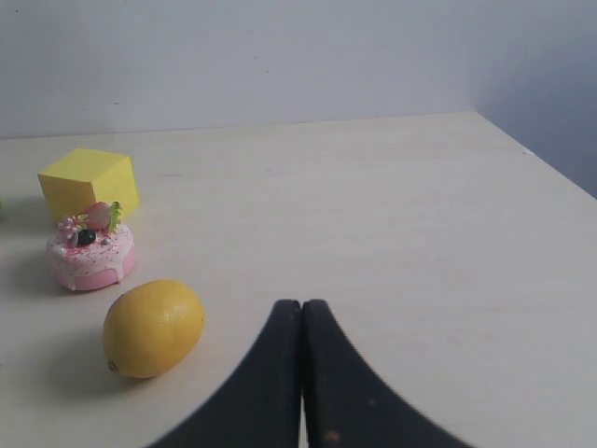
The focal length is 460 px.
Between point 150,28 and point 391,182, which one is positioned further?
point 150,28

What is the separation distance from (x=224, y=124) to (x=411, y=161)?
27.8cm

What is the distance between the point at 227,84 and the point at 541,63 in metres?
0.47

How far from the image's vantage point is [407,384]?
0.999 feet

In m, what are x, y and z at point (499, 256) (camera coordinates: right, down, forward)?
(0.183, 0.046, 0.418)

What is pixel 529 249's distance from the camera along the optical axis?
42.6cm

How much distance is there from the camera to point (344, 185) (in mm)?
530

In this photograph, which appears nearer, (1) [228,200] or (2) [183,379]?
(2) [183,379]

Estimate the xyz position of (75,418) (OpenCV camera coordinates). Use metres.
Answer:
(-0.133, 0.128, 0.278)

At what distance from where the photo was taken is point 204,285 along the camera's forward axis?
0.38m

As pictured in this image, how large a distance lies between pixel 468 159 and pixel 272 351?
21.49 inches

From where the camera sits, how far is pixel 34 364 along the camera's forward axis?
31.4 cm

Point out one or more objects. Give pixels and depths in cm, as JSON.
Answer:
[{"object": "lemon", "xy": [154, 327], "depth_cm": 28.4}]

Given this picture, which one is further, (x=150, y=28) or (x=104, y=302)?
(x=150, y=28)

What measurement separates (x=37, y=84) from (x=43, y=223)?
25.7 centimetres

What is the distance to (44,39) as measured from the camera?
59.2 cm

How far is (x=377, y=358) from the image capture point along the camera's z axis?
0.32 m

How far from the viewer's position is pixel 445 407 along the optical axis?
0.953 feet
